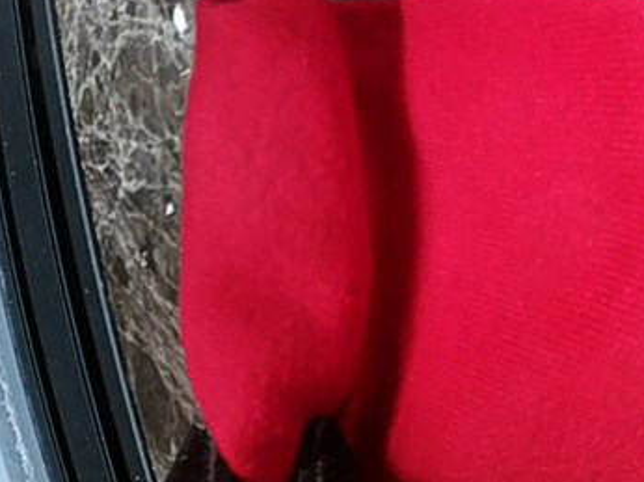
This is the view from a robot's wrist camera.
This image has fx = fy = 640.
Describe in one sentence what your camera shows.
A close-up of bright red fabric with a fold or gap running down it, lying over a brown marbled surface, with a dark edge strip on the left and blurry dark shapes at the bottom.

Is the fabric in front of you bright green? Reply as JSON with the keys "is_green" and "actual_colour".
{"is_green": false, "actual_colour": "red"}

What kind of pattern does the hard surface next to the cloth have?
It has a marbled pattern of lighter veins over brown.

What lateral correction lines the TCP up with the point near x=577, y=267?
Right: 0.031m

